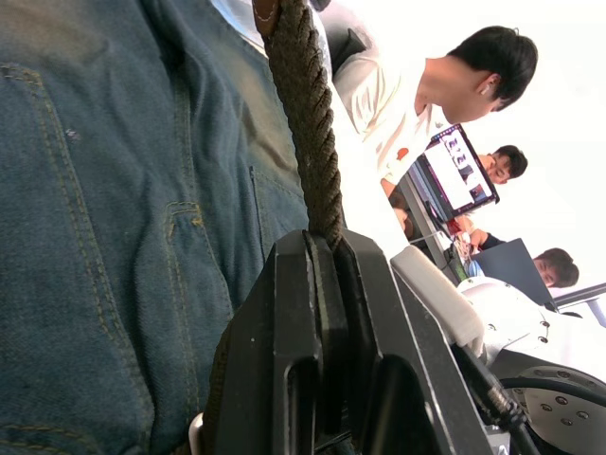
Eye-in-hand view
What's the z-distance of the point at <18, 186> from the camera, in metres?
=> 0.176 metres from the camera.
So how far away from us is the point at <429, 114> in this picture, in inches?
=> About 43.2 inches.
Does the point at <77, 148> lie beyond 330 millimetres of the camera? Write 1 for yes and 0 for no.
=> 0
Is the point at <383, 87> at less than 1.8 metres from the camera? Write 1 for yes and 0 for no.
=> 1
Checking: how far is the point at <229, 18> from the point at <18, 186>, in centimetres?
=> I'd say 35.6 centimetres.
